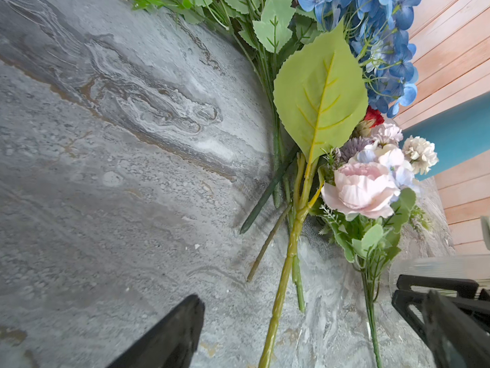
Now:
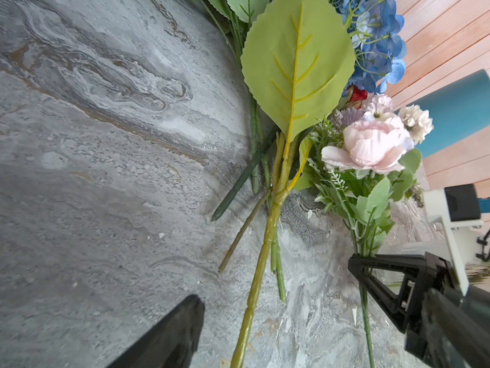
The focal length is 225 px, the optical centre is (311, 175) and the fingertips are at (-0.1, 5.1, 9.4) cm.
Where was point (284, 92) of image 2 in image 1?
[309, 119]
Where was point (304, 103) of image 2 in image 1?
[324, 132]
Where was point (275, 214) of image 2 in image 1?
[297, 230]
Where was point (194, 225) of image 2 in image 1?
[224, 237]
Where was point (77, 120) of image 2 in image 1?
[130, 143]
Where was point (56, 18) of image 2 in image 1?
[115, 55]
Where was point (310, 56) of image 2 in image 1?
[334, 94]
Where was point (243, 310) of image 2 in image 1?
[267, 318]
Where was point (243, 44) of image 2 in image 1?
[272, 74]
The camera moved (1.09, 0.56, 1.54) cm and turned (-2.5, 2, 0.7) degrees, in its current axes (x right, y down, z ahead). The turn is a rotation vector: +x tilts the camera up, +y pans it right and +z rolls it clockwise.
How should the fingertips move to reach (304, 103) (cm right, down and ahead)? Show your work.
In image 1: (324, 132)
Lens distortion: small, but non-square pixels can throw off triangulation
Depth ≈ 20.2 cm
Right of the camera ≈ -0.7 cm
Down from the camera ≈ -6.1 cm
From the fingertips = (right, down, depth) - fingertips = (-0.7, -6.1, 20.2) - (-0.1, 5.1, 9.4) = (-0.6, -11.2, 10.8) cm
Between the fingers? no
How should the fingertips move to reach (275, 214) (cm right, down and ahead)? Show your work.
In image 1: (297, 230)
Lens distortion: small
With the camera's turn undone = (297, 230) rotated by (2.5, -2, -0.7) degrees = (290, 220)
Parallax in x = 290 - 275 = 15 px
Pixels from centre = 290 - 311 = -21 px
Depth = (focal length · move right - pixels from centre · move ahead) / parallax = (225 · 1.09 - (-21) · 1.54) / 15 = (245.25 - (-32.34)) / 15 = 277.59 / 15 = 18.5 cm
Right of the camera ≈ -3.0 cm
Down from the camera ≈ 3.0 cm
From the fingertips = (right, down, depth) - fingertips = (-3.0, 3.0, 18.5) - (-0.1, 5.1, 9.4) = (-2.9, -2.1, 9.1) cm
Between the fingers? no
